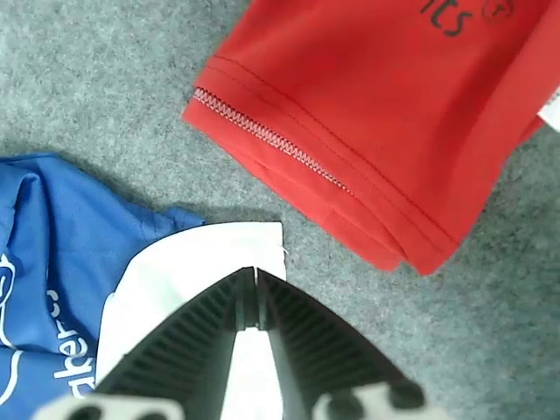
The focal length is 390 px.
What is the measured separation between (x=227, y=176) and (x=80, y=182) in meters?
0.074

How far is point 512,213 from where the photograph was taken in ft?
0.633

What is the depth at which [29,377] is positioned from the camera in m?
0.203

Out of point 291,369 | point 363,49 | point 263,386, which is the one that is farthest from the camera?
point 263,386

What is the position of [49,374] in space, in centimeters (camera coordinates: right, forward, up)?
(-11.6, 20.1, -8.3)

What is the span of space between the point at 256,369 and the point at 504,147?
156 mm

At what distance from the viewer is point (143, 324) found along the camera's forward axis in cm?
18.9

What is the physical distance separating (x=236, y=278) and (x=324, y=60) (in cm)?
10.6

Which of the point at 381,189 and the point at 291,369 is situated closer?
the point at 291,369

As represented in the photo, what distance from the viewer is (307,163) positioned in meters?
0.188

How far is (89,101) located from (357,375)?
187mm

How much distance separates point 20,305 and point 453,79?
23.5cm

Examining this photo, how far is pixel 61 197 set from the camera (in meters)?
0.206

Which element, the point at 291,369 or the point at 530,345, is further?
the point at 530,345

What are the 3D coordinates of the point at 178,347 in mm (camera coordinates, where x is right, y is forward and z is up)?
(-23, 93, -32)

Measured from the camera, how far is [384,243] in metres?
0.191

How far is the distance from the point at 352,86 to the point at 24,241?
0.590 feet

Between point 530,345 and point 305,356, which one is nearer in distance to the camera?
point 305,356

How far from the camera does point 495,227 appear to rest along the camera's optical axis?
0.196 m

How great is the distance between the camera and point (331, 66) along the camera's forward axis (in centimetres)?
17.5

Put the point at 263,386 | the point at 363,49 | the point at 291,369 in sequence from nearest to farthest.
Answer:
the point at 291,369, the point at 363,49, the point at 263,386

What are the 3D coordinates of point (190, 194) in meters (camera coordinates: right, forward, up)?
(-0.047, 0.209, 0.009)

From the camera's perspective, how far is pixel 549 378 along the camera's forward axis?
21.2 cm
